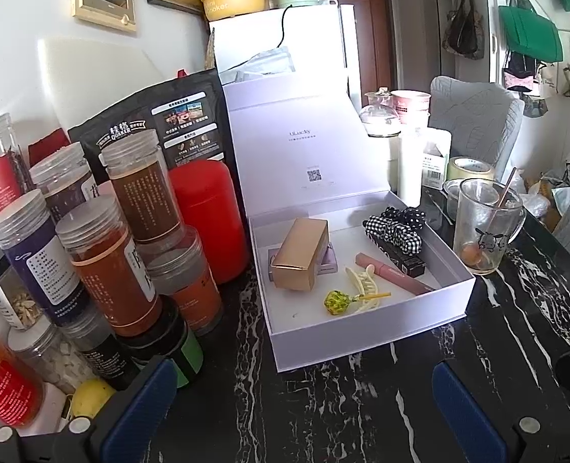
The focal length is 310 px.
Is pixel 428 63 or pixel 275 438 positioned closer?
pixel 275 438

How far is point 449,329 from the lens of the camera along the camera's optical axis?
296 millimetres

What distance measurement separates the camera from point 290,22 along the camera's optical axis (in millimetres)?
902

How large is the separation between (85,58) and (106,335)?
0.448 meters

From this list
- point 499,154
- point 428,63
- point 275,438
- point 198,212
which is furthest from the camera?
point 428,63

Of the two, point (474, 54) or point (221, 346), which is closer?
point (221, 346)

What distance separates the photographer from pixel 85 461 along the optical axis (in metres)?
0.046

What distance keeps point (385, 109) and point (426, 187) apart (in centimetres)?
18.2

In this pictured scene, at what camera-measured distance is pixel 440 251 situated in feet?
1.122

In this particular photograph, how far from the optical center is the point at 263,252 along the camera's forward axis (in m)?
0.457

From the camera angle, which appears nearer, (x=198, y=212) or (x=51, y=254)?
(x=51, y=254)

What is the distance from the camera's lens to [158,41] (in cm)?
68.2

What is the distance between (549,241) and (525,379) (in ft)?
0.985

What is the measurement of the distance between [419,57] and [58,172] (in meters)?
3.536

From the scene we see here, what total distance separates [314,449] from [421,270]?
25.1cm

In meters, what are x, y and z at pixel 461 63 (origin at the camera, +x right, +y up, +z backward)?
(1.350, 1.378, -1.917)

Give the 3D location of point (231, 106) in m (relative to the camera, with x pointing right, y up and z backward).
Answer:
(-0.097, 0.224, -0.520)

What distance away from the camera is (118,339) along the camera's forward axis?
251mm

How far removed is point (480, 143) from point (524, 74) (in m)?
1.376

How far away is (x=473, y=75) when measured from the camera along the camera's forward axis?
5.824 feet

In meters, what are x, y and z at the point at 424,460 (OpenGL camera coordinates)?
(0.114, -0.185, -0.186)

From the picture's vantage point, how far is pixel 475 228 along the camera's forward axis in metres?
0.322

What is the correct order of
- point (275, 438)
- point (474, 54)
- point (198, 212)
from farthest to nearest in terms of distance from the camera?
1. point (474, 54)
2. point (198, 212)
3. point (275, 438)
